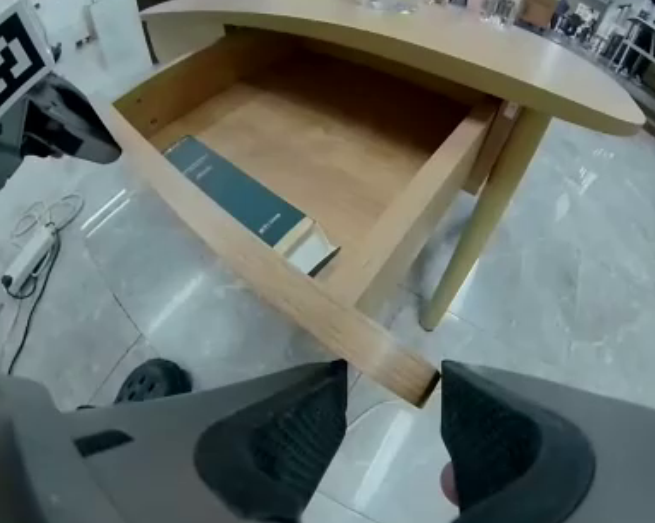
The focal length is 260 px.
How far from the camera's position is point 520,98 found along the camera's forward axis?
109 mm

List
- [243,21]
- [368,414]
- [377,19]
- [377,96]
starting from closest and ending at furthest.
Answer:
1. [377,19]
2. [243,21]
3. [377,96]
4. [368,414]

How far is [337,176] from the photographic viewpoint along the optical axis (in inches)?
8.55

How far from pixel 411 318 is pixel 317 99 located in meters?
0.413

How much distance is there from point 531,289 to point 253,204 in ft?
2.011

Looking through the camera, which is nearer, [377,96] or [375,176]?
[375,176]

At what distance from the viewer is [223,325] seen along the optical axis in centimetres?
51.1

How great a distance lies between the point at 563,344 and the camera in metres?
0.408

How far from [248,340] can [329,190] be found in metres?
0.381

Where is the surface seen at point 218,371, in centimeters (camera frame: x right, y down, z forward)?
(-20.7, 20.1, 46.8)

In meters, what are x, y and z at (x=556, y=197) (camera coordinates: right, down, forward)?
(0.763, -0.211, 0.631)

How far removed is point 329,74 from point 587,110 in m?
0.309

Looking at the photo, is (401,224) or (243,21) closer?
(401,224)

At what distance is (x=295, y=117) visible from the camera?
26.1 cm

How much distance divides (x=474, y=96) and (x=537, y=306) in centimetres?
49.5

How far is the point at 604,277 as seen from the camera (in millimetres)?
467

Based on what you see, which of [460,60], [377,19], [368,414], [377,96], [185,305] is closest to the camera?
[460,60]

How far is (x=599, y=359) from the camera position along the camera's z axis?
0.370 m

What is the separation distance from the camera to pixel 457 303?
49.2 centimetres

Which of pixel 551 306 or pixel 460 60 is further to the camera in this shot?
pixel 551 306

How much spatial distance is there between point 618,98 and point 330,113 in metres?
0.321

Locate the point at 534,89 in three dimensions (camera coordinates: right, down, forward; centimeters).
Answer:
(11.8, -10.4, 10.1)

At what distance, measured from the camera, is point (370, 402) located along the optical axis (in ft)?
1.364
